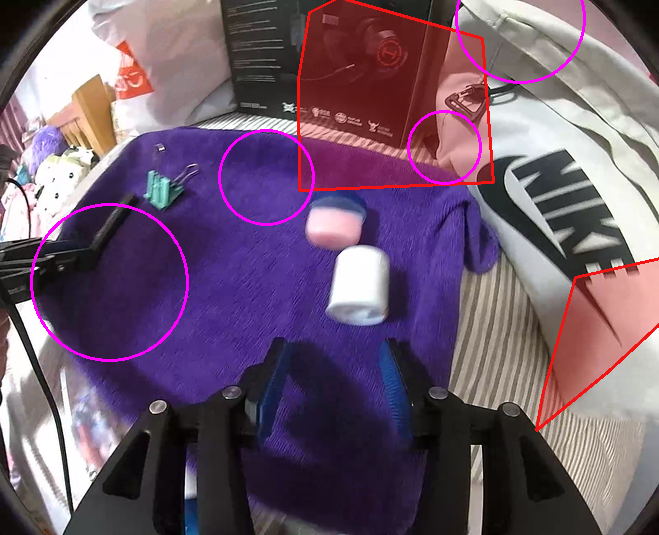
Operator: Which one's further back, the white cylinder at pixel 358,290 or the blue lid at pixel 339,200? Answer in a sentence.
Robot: The more distant is the blue lid.
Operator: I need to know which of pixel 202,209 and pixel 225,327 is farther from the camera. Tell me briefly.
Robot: Looks like pixel 202,209.
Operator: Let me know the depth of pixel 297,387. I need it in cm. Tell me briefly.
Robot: Maybe 12.0 centimeters.
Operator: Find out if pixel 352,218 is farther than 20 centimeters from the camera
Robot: no
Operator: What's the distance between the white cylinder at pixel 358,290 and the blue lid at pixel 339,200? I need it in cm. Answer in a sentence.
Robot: It comes to 6.5 centimeters.
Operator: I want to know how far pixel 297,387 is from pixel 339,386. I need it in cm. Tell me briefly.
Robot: 2.1 centimeters
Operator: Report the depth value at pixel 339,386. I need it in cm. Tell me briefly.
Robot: 12.0 centimeters or so.
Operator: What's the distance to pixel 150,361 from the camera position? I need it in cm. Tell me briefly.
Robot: About 11.9 centimeters from the camera.
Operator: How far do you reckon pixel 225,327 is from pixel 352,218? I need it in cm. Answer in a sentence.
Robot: The distance is about 9.8 centimeters.
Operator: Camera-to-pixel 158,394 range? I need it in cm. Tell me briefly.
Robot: Looks like 11.1 centimeters.
